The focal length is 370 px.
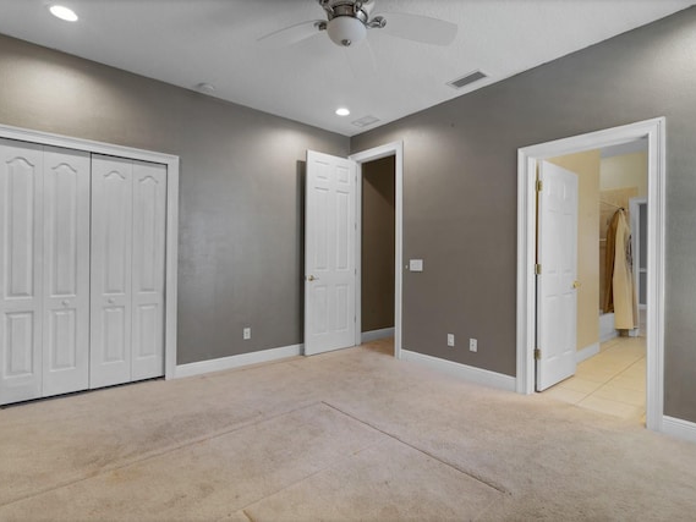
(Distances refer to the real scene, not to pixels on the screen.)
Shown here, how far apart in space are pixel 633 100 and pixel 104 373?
16.0 feet

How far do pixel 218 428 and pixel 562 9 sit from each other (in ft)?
12.2

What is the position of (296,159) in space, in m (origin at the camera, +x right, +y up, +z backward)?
(-0.64, 1.27, -4.71)

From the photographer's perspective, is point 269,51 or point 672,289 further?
point 269,51

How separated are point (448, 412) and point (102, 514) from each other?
2252 millimetres

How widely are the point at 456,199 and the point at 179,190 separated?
2847 millimetres

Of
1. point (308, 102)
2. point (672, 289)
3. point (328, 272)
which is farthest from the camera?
point (328, 272)

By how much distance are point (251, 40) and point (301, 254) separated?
246 centimetres

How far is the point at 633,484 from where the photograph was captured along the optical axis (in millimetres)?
1979

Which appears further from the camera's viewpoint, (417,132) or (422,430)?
(417,132)

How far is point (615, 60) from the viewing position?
2773 millimetres

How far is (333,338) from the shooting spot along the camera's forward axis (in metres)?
4.86

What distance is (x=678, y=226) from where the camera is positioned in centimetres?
249

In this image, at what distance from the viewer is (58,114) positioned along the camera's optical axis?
3199 mm

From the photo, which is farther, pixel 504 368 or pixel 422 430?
pixel 504 368

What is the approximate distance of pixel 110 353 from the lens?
350 cm

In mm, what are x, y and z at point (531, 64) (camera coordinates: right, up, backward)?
(1586, 1700, -3185)

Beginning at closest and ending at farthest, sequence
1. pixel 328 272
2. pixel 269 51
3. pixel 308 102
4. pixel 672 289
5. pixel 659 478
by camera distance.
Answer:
pixel 659 478
pixel 672 289
pixel 269 51
pixel 308 102
pixel 328 272

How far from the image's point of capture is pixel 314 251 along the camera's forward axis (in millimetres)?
4683

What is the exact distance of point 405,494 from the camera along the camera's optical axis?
192 cm

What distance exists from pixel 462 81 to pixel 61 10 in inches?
125

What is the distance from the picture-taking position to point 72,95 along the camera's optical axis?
3251 mm

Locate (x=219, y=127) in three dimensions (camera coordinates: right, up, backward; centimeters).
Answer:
(-138, 144, -409)
